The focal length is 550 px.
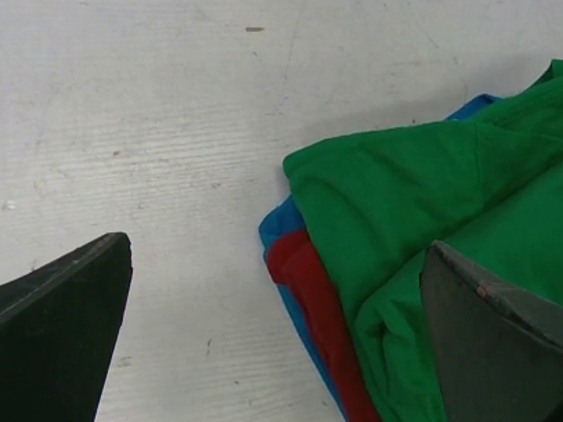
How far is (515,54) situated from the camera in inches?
15.53

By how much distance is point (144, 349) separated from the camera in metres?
0.345

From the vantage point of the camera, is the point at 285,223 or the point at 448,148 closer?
the point at 448,148

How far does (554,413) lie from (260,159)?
11.75 inches

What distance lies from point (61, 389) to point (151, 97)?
0.879 ft

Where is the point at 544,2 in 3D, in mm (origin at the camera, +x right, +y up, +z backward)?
(200, 159, -401)

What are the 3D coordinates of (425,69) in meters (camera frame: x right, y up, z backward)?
(0.103, 0.101, -0.382)

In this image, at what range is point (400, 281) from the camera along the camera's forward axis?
0.283m

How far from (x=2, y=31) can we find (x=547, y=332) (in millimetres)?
359

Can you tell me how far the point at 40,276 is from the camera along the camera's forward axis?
112mm

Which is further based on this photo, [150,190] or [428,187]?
[150,190]

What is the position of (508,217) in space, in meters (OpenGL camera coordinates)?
(0.124, -0.004, -0.294)

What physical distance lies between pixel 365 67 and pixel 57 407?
1.044 ft

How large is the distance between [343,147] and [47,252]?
0.192 m

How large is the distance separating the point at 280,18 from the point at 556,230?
220 millimetres

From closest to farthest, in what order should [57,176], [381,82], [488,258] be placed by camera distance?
[488,258], [57,176], [381,82]

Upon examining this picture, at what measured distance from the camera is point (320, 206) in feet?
1.031

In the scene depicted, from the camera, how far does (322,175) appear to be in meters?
0.313

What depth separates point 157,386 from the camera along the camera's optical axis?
1.135ft

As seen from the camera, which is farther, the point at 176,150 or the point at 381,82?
the point at 381,82

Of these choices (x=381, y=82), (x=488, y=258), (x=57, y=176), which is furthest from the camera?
(x=381, y=82)

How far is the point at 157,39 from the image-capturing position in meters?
0.353

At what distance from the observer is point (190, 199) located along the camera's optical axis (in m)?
0.353
